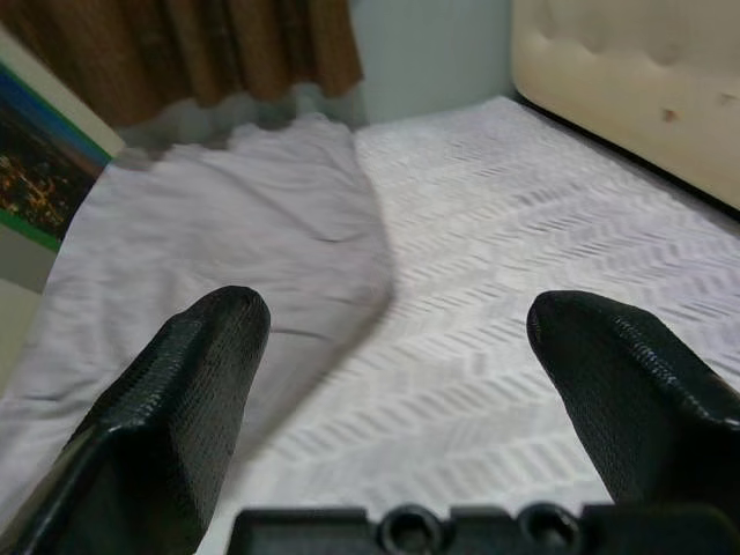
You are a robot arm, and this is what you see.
From where the picture was taken, pixel x=94, y=35 is about 32.1 inches away.
The distance from the camera to pixel x=81, y=61 is 33.1 inches.
From the viewpoint of this photo, pixel x=215, y=95 is 36.2 inches away.
Pixel x=120, y=286 is at a depth of 24.2 inches.
